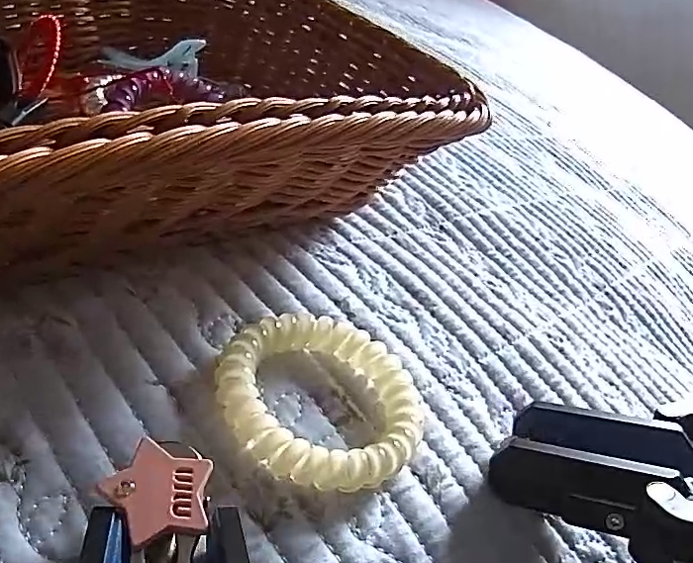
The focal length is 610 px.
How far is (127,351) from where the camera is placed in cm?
15.1

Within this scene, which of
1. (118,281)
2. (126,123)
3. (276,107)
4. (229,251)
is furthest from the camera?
(229,251)

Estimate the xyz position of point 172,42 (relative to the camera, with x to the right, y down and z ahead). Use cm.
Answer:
(-8.2, -12.6, 29.2)

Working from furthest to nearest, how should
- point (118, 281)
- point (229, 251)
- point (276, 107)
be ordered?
point (229, 251)
point (118, 281)
point (276, 107)

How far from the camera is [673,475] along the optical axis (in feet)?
0.442

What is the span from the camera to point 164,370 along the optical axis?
151mm

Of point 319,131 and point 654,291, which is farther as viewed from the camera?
point 654,291

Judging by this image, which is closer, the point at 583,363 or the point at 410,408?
the point at 410,408

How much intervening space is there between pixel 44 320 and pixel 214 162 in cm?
6.3

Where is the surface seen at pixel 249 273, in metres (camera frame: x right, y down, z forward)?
(-0.031, -0.003, 0.195)

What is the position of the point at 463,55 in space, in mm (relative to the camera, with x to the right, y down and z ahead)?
(133, -234, 606)

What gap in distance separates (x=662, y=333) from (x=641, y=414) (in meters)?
0.084

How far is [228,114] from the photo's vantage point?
14.0 centimetres

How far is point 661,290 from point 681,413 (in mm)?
184

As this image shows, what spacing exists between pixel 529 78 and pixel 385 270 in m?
0.531

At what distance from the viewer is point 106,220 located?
0.152 m

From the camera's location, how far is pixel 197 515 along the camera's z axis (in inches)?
4.32

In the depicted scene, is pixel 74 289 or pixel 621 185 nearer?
pixel 74 289

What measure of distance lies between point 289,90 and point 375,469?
0.191 m

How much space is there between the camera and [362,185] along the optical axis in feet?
0.719

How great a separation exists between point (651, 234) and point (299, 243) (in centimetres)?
29.5

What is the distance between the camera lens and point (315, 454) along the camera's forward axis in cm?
13.8

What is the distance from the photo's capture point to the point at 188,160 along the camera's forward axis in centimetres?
12.9
